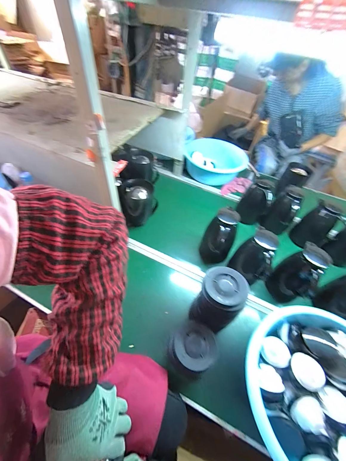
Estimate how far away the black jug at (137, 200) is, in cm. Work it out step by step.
Opposite edges: (136, 179), (136, 227)
Real size: about 21.3 cm
Apparent size = 227 - 179 = 48 px
Focal length: about 190 px
Depth = focal length * real size / apparent size = 190 * 21.3 / 48 = 84.3 cm
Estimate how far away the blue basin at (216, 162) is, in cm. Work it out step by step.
Opposite edges: (184, 162), (249, 162)
Real size: about 39.6 cm
Apparent size = 249 - 184 = 65 px
Depth = focal length * real size / apparent size = 190 * 39.6 / 65 = 115.8 cm
